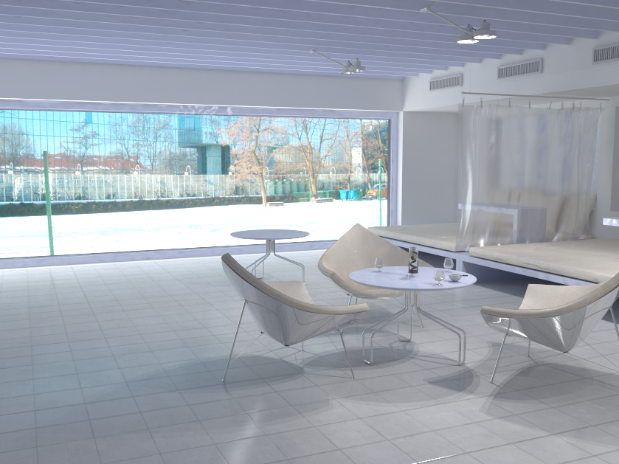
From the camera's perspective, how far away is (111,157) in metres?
9.75

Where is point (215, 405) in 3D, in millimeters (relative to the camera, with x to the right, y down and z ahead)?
(-501, 920, 3464)

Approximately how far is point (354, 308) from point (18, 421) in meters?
1.84

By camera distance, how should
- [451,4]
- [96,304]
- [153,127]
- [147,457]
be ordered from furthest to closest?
[153,127], [96,304], [451,4], [147,457]

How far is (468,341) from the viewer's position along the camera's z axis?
184 inches

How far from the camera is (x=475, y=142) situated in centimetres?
676

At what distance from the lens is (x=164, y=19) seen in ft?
18.8

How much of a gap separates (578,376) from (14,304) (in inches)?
185

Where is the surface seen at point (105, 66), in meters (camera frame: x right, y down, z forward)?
(-2.47, -2.01, 7.91)

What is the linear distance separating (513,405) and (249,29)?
413 centimetres

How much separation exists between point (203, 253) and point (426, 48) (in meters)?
3.89

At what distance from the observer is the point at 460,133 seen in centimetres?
675

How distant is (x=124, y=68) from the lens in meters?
8.00

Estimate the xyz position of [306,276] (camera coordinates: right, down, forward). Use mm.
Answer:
(-33, 500, 7256)

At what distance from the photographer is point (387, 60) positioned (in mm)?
7845

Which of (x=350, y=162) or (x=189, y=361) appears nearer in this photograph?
(x=189, y=361)

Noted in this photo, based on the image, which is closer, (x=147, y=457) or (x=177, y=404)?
(x=147, y=457)

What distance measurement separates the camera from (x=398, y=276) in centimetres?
427

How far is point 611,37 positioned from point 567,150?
1423mm

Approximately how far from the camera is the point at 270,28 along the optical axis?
241 inches

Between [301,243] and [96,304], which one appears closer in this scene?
[96,304]

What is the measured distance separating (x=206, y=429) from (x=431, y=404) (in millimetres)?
1196

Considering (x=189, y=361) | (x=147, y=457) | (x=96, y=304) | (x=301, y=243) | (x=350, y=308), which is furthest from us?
(x=301, y=243)
